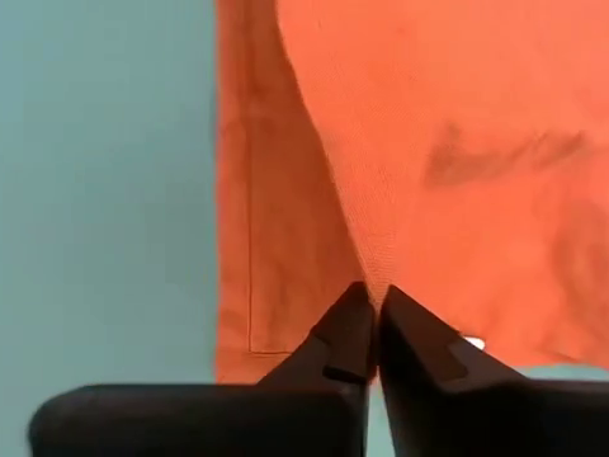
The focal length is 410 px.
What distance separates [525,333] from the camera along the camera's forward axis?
0.20m

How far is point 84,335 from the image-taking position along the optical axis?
18.3cm

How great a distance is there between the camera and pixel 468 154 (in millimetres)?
178

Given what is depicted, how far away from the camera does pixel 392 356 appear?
0.08m

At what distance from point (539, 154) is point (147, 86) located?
0.18 m

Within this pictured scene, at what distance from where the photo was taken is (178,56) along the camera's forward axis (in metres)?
0.18

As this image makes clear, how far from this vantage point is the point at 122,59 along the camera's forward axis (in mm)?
175

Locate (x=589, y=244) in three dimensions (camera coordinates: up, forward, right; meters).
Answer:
(-0.008, 0.197, 0.145)

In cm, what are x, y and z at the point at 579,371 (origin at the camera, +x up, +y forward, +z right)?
(-7.5, 20.4, 14.4)

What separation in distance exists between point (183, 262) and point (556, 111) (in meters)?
0.18

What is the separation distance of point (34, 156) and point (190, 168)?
0.06 metres

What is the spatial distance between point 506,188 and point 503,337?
0.240 feet

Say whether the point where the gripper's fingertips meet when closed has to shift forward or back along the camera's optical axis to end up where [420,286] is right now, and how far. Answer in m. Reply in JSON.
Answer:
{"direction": "forward", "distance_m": 0.080}

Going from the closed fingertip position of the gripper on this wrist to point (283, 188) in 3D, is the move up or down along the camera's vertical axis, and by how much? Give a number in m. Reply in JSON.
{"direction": "up", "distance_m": 0.036}

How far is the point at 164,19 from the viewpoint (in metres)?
0.17

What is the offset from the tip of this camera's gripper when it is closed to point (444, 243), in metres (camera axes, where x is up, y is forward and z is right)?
(0.012, 0.082, 0.047)

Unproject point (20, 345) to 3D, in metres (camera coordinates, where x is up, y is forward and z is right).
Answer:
(-0.049, 0.179, -0.117)

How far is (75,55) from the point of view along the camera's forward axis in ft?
0.57

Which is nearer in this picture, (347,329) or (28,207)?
(347,329)

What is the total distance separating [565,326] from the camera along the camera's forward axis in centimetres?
20.2

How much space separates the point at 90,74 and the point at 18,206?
0.202 ft

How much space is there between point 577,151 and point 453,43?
0.08 metres

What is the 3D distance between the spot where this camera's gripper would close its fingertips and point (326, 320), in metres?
0.03

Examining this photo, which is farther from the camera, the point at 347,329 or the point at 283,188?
the point at 283,188

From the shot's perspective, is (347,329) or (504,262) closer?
(347,329)
